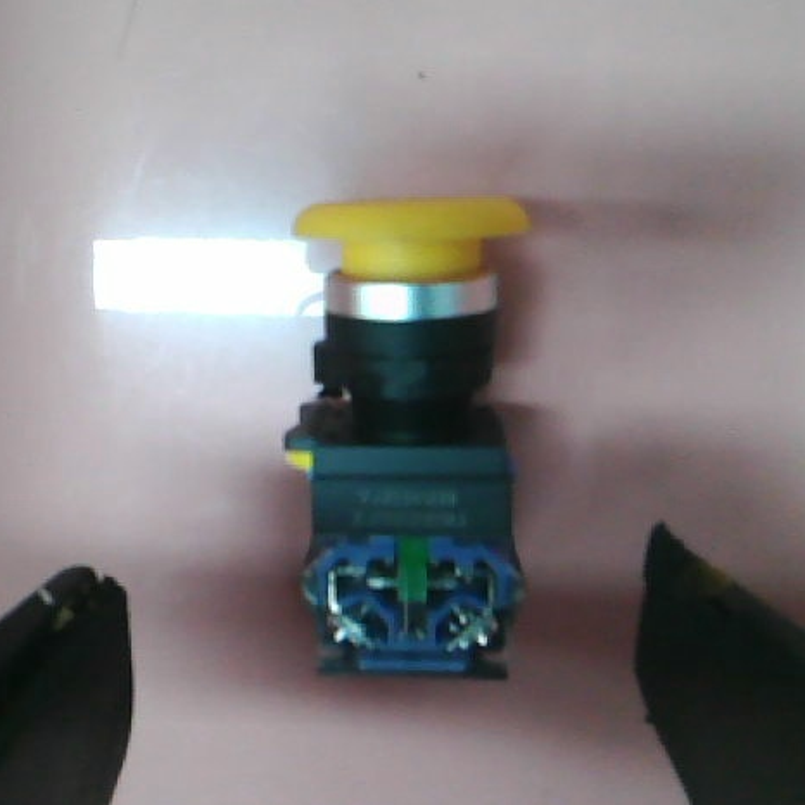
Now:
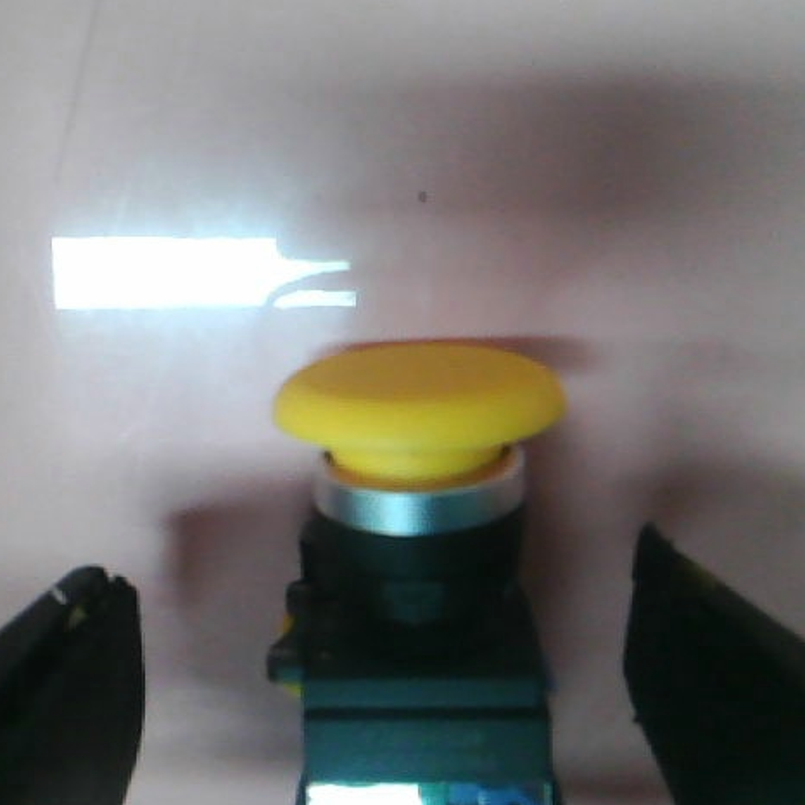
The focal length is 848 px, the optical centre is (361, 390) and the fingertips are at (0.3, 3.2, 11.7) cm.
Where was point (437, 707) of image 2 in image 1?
[420, 474]
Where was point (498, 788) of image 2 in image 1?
[468, 544]
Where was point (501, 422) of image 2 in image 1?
[476, 220]
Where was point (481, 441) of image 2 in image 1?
[458, 233]
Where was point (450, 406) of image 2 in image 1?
[434, 210]
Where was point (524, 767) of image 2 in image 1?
[489, 524]
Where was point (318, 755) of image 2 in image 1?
[322, 509]
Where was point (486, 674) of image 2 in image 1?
[460, 446]
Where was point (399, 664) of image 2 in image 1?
[390, 438]
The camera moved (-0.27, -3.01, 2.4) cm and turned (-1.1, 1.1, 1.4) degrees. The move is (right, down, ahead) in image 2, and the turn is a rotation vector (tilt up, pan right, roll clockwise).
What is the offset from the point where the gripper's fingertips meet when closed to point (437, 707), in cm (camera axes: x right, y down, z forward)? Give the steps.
In image 1: (420, 474)
Lens distortion: small
Corrected for the turn = (420, 474) rotated by (1.1, -1.1, -1.4) degrees = (405, 456)
Shift in y = 456 − 707 = -251 px
Pixels from centre = 456 − 390 = 66 px
Depth = (focal length × move down − pixels from centre × move ahead) / shift = (848 × (-3.01) − 66 × 2.4) / (-251) = (-2552.48 − 158.4) / (-251) = -2710.88 / (-251) = 10.8 cm
Right of the camera = (x − centre x) × depth / focal length = (437 − 361) × 10.8 / 848 = 1.0 cm
Down from the camera = (y − centre y) × depth / focal length = (707 − 390) × 10.8 / 848 = 4.0 cm
From the fingertips = (right, down, depth) − fingertips = (1.0, 4.0, 10.8) − (0.3, 3.2, 11.7) = (0.7, 0.8, -0.9) cm
Would the fingertips close on that exact spot? yes
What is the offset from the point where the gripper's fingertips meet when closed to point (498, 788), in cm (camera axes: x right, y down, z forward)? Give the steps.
In image 1: (468, 544)
Lens distortion: small
Corrected for the turn = (468, 544) rotated by (1.1, -1.1, -1.4) degrees = (455, 524)
Shift in y = 524 − 788 = -264 px
Pixels from centre = 524 − 390 = 134 px
Depth = (focal length × move down − pixels from centre × move ahead) / shift = (848 × (-3.01) − 134 × 2.4) / (-264) = (-2552.48 − 321.6) / (-264) = -2874.08 / (-264) = 10.9 cm
Right of the camera = (x − centre x) × depth / focal length = (498 − 361) × 10.9 / 848 = 1.8 cm
Down from the camera = (y − centre y) × depth / focal length = (788 − 390) × 10.9 / 848 = 5.1 cm
From the fingertips = (right, down, depth) − fingertips = (1.8, 5.1, 10.9) − (0.3, 3.2, 11.7) = (1.5, 1.9, -0.8) cm
Would the fingertips close on that exact spot? maybe
